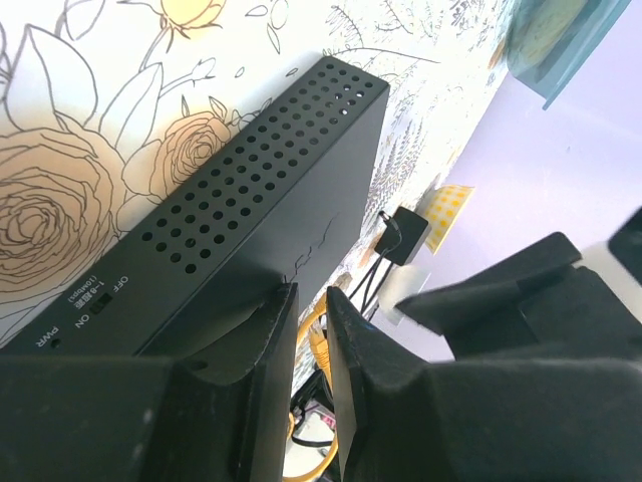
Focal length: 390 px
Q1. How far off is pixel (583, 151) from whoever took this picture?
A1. It's 64.5 cm away.

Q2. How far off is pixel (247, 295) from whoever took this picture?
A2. It's 11.7 cm away.

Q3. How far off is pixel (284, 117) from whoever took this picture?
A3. It's 11.7 cm away.

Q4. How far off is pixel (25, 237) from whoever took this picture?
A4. It's 7.5 cm away.

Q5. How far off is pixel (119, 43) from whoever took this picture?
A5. It's 7.0 cm away.

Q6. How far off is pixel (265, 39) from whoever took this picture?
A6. It's 10.2 cm away.

